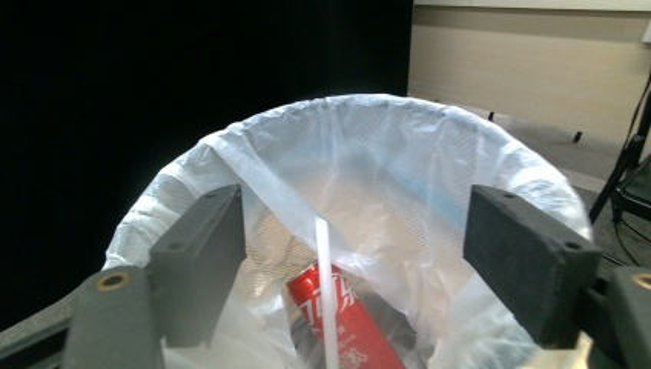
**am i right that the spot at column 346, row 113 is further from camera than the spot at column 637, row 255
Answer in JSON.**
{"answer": false}

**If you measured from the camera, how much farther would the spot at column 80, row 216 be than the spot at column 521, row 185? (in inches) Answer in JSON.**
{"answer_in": 28.2}

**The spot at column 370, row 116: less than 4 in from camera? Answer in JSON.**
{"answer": false}

